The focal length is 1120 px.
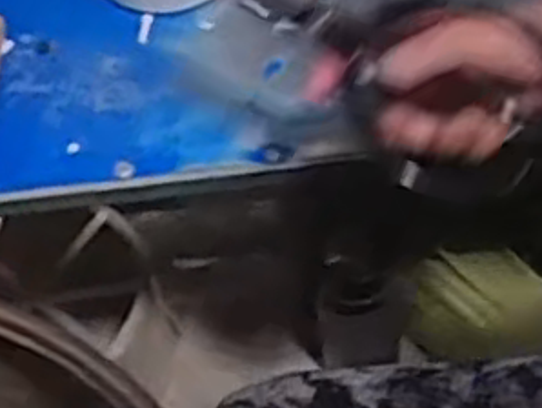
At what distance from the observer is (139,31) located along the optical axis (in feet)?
2.329

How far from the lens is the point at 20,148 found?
676mm

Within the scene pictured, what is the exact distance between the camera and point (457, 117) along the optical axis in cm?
50.1

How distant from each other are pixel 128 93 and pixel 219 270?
0.611 m

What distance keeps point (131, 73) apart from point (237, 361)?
21.40 inches

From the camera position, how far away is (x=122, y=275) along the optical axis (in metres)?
1.126

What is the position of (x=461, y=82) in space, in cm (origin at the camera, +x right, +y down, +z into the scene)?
(8.6, -5.5, 50.3)

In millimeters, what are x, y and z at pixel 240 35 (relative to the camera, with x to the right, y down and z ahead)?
(-19, -106, 709)

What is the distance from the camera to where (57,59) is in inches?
28.09

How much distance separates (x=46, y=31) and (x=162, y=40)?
0.250 ft

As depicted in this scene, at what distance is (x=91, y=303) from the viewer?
113.6 cm

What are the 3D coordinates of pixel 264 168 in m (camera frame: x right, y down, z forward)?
(-0.004, -0.021, 0.657)

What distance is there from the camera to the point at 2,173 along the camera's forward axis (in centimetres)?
66.7

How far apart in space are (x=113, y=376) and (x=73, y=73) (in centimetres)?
21.6

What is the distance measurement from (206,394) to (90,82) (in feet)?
1.643

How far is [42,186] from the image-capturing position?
0.658 metres

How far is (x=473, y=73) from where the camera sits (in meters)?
0.500
